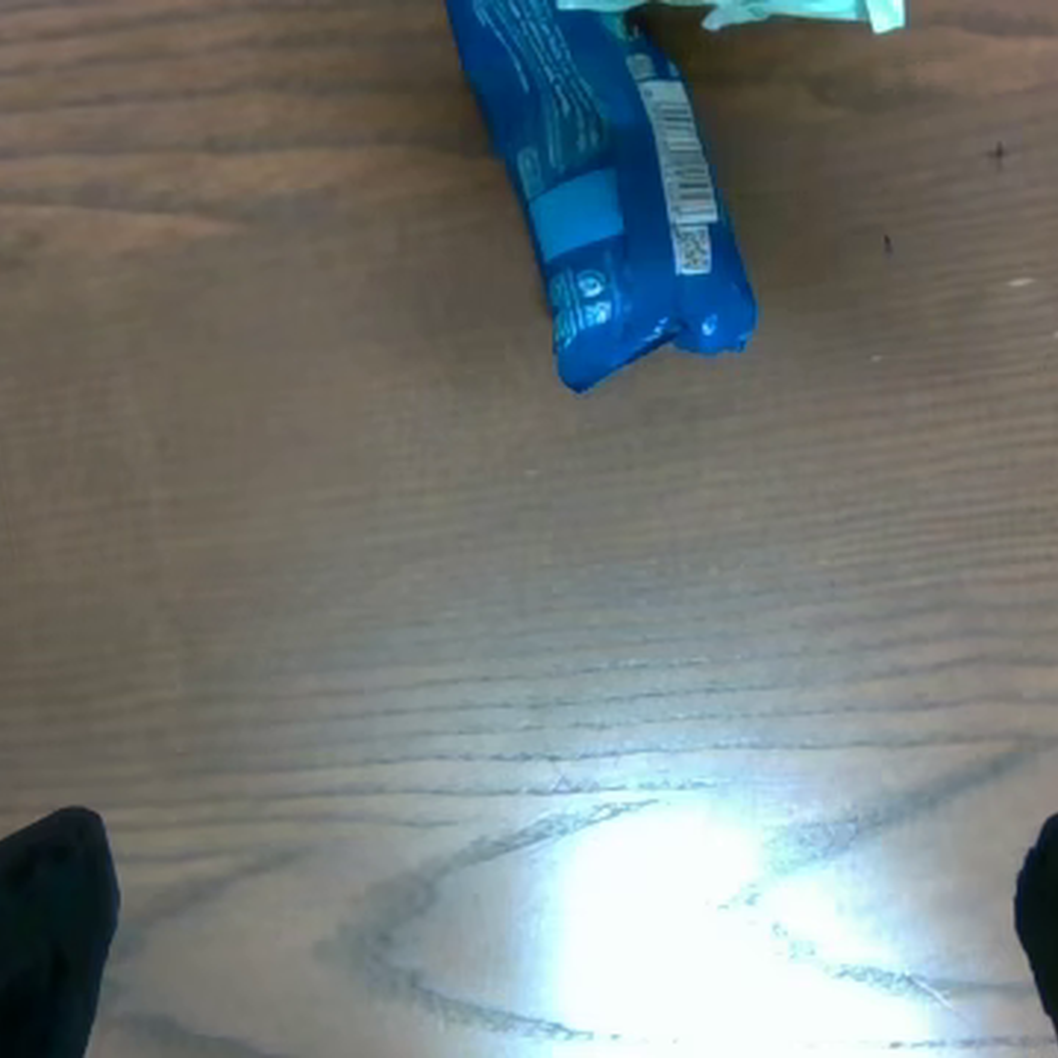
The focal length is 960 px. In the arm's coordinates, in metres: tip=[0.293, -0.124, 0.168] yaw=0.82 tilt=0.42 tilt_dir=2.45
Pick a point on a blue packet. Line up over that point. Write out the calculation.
Blue packet: pixel (583, 92)
Spot straight below the gripper: (574, 627)
Offset right in the picture ≈ 0.002 m
Offset up in the picture ≈ 0.136 m
Picture right, in the arm's axes = (cos(yaw), sin(yaw)) = (cos(0.82), sin(0.82)) = (0.682, 0.731)
Picture up, in the arm's axes = (-sin(yaw), cos(yaw)) = (-0.731, 0.682)
Move = offset right * picture right + offset up * picture up = 0.002 * (0.682, 0.731) + 0.136 * (-0.731, 0.682) = (-0.098, 0.094) m
New position = tip + move = (0.293, -0.124) + (-0.098, 0.094) = (0.195, -0.030) m
Distance to move = sqrt((-0.098)^2 + 0.094^2) = 0.136 m
Lined up to begin with (within 0.02 m)? 0.136 >= 0.02, so no
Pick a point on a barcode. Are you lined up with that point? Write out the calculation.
Barcode: pixel (665, 104)
Spot straight below the gripper: (574, 627)
Offset right in the picture ≈ 0.022 m
Offset up in the picture ≈ 0.133 m
Picture right, in the arm's axes = (cos(yaw), sin(yaw)) = (cos(0.82), sin(0.82)) = (0.682, 0.731)
Picture up, in the arm's axes = (-sin(yaw), cos(yaw)) = (-0.731, 0.682)
Move = offset right * picture right + offset up * picture up = 0.022 * (0.682, 0.731) + 0.133 * (-0.731, 0.682) = (-0.082, 0.107) m
New position = tip + move = (0.293, -0.124) + (-0.082, 0.107) = (0.211, -0.017) m
Distance to move = sqrt((-0.082)^2 + 0.107^2) = 0.135 m
Lined up (within 0.02 m)? 0.135 >= 0.02, so no
